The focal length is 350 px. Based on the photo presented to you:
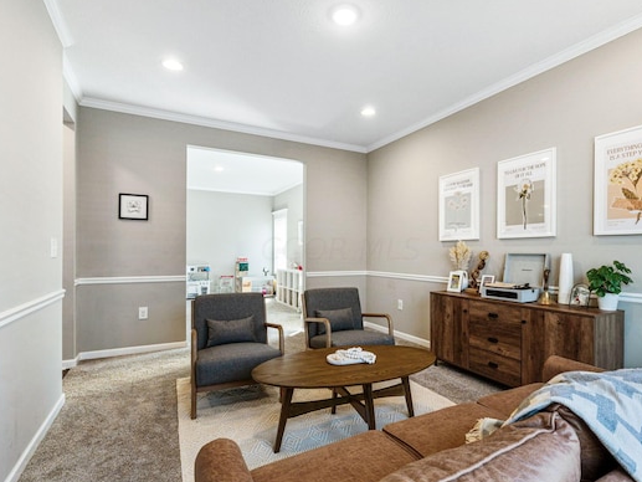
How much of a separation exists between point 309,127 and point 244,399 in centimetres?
330

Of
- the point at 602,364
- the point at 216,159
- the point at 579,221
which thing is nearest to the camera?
the point at 602,364

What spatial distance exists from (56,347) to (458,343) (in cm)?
329

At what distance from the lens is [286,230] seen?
8499 mm

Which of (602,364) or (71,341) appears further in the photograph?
(71,341)

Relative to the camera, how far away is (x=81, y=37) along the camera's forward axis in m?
2.78

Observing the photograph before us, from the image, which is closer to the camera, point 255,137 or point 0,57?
point 0,57

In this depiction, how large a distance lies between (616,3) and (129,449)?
4.16 meters

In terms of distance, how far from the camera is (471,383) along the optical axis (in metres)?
3.04

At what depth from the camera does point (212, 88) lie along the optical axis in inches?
139

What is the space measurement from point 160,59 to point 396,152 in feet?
9.71

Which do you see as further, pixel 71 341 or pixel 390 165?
pixel 390 165

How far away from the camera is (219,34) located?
2647 millimetres

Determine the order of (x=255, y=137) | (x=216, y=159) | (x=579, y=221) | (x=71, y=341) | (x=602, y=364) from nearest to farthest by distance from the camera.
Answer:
1. (x=602, y=364)
2. (x=579, y=221)
3. (x=71, y=341)
4. (x=255, y=137)
5. (x=216, y=159)

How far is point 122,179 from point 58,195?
146 centimetres

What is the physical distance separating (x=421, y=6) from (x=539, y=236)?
2.06m

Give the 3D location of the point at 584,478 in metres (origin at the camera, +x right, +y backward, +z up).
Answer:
(0.63, -0.78, -0.57)

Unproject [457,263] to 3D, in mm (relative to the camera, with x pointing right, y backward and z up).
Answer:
(1486, -3653, -250)

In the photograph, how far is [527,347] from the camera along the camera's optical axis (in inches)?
103

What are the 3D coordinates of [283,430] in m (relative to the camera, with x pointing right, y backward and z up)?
(-0.22, -2.05, -1.13)

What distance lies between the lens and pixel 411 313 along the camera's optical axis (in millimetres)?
4412

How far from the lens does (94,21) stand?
2.58 m

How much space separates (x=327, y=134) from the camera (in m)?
4.83
